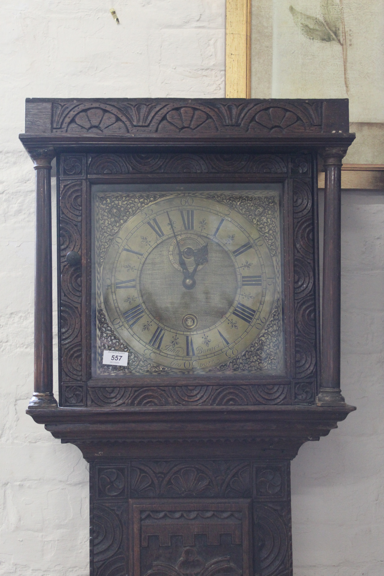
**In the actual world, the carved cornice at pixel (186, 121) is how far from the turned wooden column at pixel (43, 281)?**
The actual distance between the carved cornice at pixel (186, 121) and the turned wooden column at pixel (43, 281) is close to 1 ft.

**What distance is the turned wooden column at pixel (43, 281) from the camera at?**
The turned wooden column at pixel (43, 281) appears at a camera distance of 4 ft.

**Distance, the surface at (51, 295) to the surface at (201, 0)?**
A string stretched from the surface at (51, 295) to the surface at (201, 0) would measure 2 ft.

